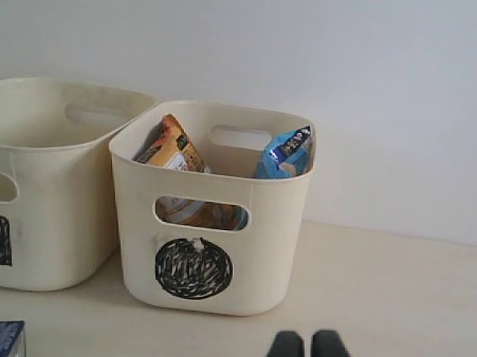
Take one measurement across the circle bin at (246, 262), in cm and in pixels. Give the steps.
Real size ≈ 15.8 cm
Edge pixels: (115, 194), (301, 221)
Size in the image = √((301 − 115)² + (221 − 194)²) = 188 px
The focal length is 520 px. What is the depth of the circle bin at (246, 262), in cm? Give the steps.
Depth = focal length × real size / size in the image = 520 × 15.8 / 188 = 43.7 cm
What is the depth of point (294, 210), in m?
0.452
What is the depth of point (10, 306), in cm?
45.9
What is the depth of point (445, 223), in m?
0.692
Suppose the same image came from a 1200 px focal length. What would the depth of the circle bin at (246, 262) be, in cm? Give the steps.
Depth = focal length × real size / size in the image = 1200 × 15.8 / 188 = 100.9 cm
